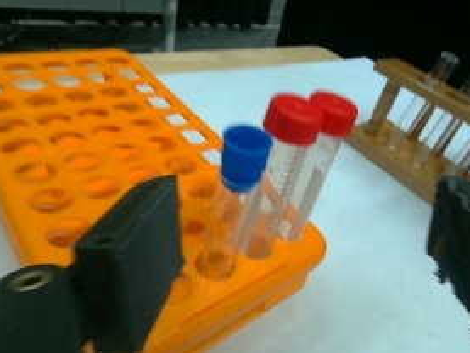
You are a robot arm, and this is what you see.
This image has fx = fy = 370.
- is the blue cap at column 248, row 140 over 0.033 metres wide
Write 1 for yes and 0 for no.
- 0
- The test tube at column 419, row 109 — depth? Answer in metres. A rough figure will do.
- approximately 0.33 metres
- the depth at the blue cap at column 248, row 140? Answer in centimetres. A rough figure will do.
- approximately 12 centimetres
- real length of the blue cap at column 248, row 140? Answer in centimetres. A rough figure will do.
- approximately 2 centimetres
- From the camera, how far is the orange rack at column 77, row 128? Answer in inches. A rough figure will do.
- approximately 8 inches
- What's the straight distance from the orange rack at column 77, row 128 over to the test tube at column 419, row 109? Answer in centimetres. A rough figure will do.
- approximately 28 centimetres
